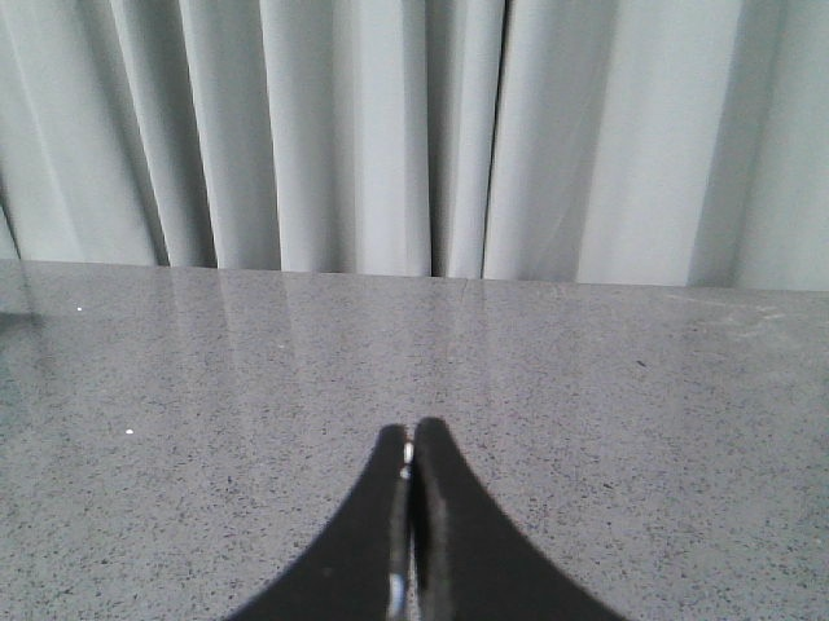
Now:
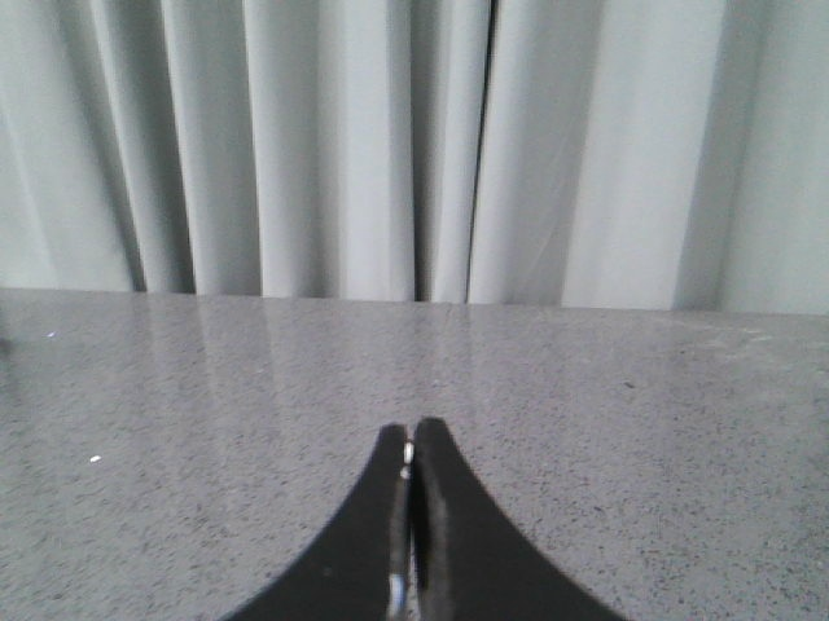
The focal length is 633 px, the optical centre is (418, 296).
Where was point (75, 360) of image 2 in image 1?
[105, 334]
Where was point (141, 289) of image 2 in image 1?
[164, 263]
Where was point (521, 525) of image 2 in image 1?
[533, 502]
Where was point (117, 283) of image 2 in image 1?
[140, 258]
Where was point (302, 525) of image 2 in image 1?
[327, 498]
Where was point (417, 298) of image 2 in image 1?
[433, 273]
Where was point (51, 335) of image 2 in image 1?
[79, 309]
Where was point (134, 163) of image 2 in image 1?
[155, 140]
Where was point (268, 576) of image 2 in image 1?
[296, 546]
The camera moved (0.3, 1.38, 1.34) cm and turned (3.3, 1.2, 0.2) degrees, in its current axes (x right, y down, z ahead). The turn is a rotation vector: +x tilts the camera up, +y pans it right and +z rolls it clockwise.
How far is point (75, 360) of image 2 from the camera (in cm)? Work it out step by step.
In image 1: (105, 334)
Lens distortion: small
Without the rotation = (105, 334) rotated by (-3.3, -1.2, -0.2) degrees = (87, 373)
Shift in y = 373 - 360 = 13 px
Pixels from centre = 373 - 296 = 77 px
Depth = (focal length × move down - pixels from centre × move ahead) / shift = (633 × 1.38 - 77 × 1.34) / 13 = (873.54 - 103.18) / 13 = 770.36 / 13 = 59.3 cm
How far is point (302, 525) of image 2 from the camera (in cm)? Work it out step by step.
In image 1: (327, 498)
Lens distortion: small
Without the rotation = (327, 498) rotated by (-3.3, -1.2, -0.2) degrees = (312, 540)
Shift in y = 540 - 525 = 15 px
Pixels from centre = 540 - 296 = 244 px
Depth = (focal length × move down - pixels from centre × move ahead) / shift = (633 × 1.38 - 244 × 1.34) / 15 = (873.54 - 326.96) / 15 = 546.58 / 15 = 36.4 cm
